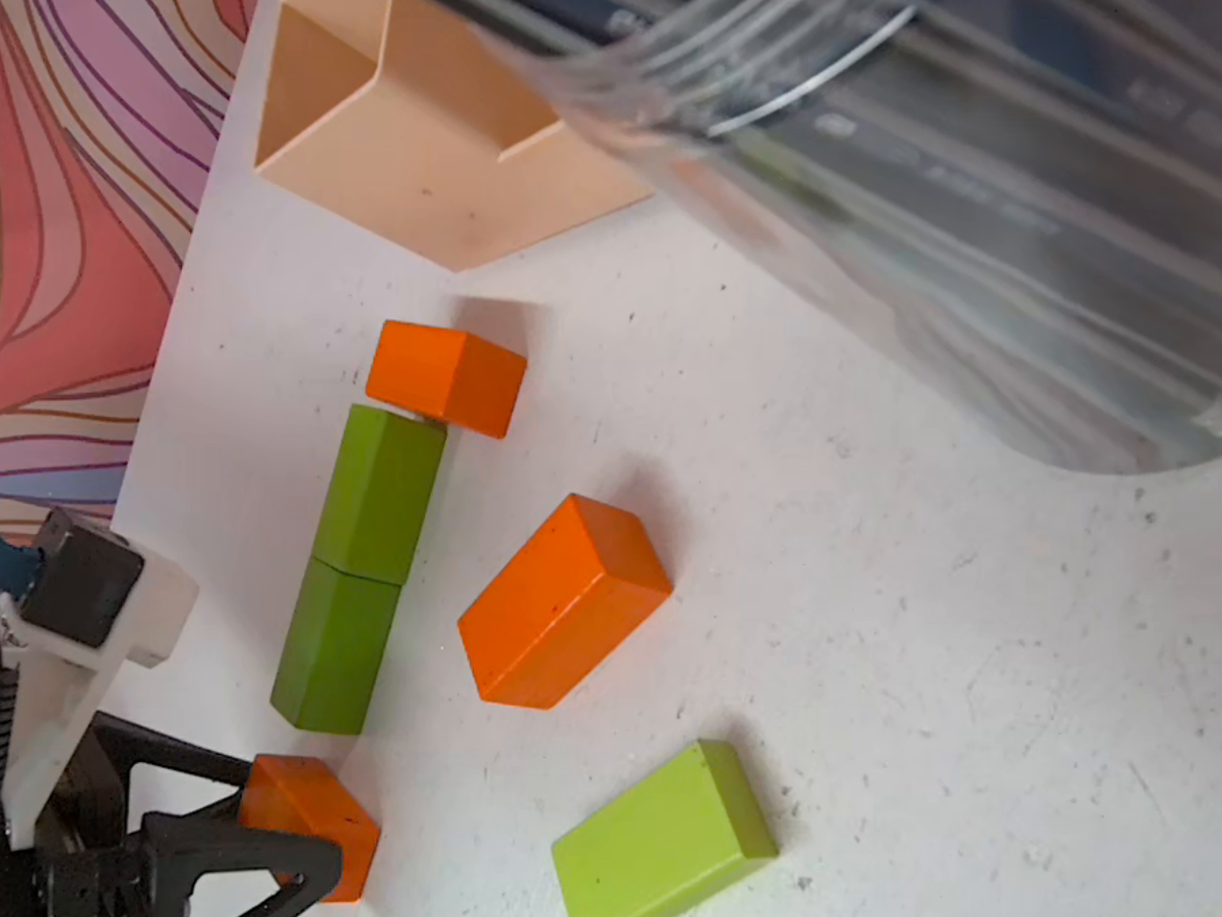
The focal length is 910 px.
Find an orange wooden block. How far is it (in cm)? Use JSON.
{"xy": [292, 795], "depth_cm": 35.4}
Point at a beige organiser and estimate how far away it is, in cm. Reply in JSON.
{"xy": [401, 128], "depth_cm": 27.8}
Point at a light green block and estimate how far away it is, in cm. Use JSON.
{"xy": [672, 841], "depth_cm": 23.2}
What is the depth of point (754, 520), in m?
0.25
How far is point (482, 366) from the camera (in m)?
0.33
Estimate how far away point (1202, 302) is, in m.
0.13
